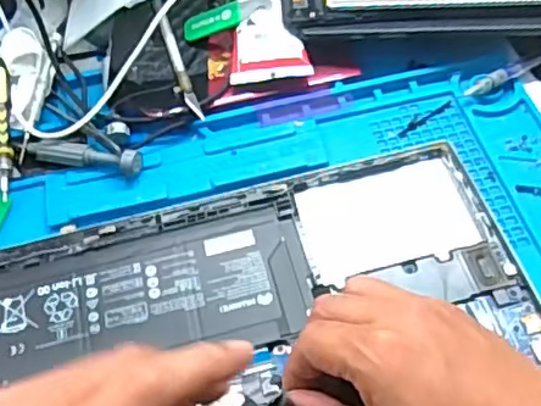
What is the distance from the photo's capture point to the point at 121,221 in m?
0.45

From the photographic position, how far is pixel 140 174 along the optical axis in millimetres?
469

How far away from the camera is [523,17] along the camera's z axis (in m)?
0.49

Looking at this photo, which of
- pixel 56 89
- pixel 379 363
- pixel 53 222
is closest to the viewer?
pixel 379 363

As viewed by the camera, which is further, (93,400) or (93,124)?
(93,124)

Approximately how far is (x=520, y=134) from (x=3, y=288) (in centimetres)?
35.4

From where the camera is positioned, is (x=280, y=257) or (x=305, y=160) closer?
(x=280, y=257)

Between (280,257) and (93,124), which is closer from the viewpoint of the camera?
(280,257)

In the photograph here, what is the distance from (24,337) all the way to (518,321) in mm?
282

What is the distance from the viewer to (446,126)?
0.49 meters

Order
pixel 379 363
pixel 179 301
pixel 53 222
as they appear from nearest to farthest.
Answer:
pixel 379 363
pixel 179 301
pixel 53 222

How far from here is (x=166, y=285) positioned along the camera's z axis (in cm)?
41.6

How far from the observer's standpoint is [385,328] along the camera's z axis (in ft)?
0.98

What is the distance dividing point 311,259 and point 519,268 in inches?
4.85

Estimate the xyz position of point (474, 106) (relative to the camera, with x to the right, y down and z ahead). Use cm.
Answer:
(14.6, -6.9, 49.2)

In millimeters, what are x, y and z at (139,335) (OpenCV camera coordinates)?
(-75, 76, 400)

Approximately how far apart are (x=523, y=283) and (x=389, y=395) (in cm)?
15.4

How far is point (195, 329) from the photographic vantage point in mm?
399

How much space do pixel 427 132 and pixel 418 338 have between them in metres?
0.22

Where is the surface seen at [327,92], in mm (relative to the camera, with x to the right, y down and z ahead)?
(41, -81, 501)

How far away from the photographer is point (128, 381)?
0.857ft

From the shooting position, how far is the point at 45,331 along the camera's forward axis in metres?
0.41

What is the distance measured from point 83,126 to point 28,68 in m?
0.07
